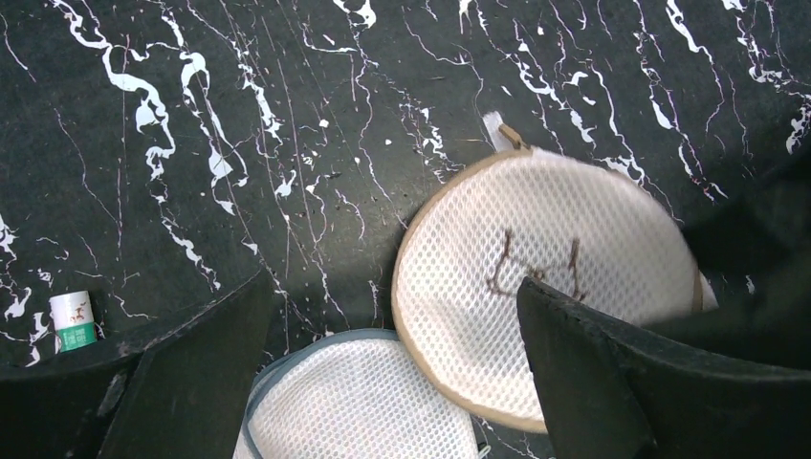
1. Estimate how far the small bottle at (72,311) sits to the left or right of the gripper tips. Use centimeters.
About 20.4cm to the left, I think.
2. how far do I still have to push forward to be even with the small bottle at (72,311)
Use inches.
The small bottle at (72,311) is 1.8in ahead.
